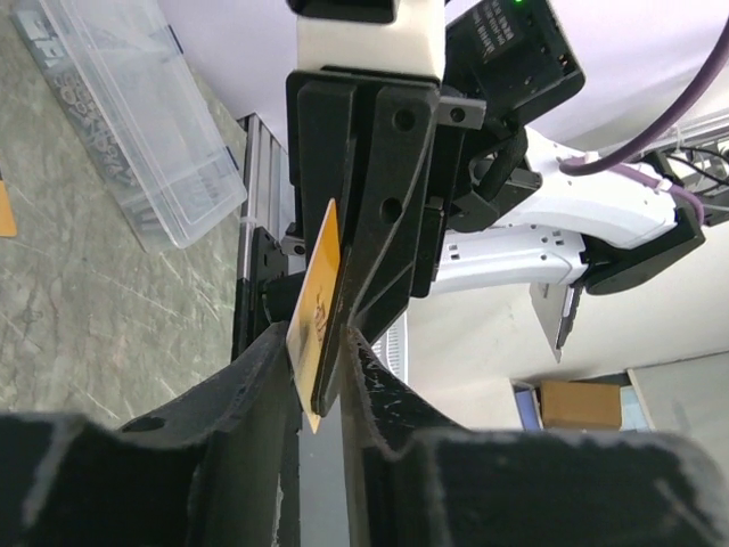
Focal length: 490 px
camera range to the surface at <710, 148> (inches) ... 29.4
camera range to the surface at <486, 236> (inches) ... 19.2
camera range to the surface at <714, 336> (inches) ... 89.9
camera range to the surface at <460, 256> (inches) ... 18.9
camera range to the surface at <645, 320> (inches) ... 81.5
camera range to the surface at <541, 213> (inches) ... 15.4
